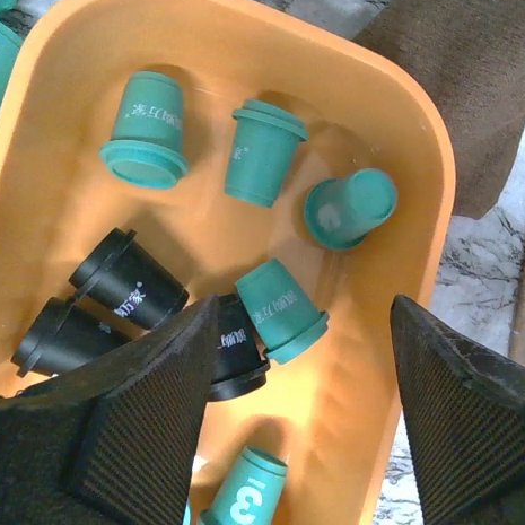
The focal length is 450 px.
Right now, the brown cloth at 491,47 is 0.13 m from the gripper tips.
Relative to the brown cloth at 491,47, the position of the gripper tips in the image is lower.
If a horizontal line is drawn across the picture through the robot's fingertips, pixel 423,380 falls below it.
